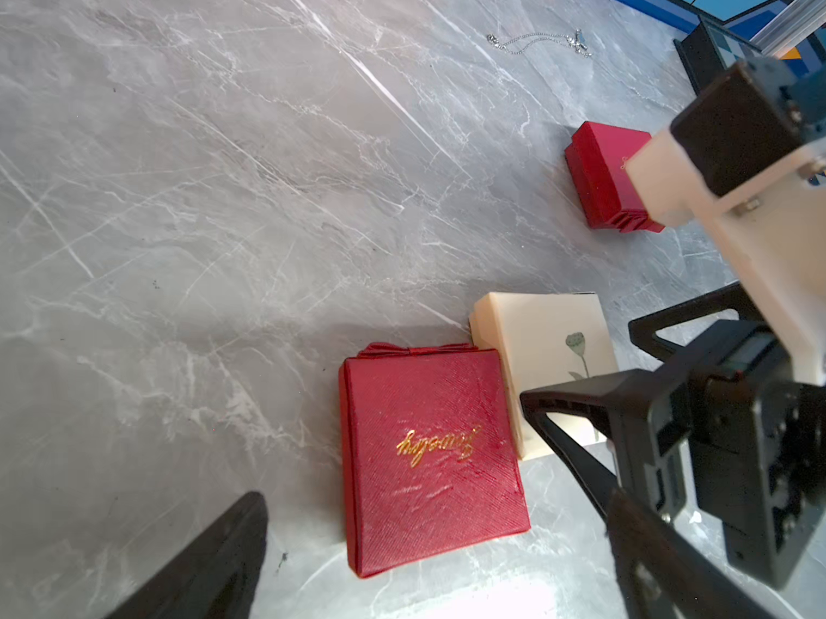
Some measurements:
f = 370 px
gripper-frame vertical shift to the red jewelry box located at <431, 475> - down: 0.06 meters
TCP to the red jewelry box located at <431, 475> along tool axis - 0.06 meters
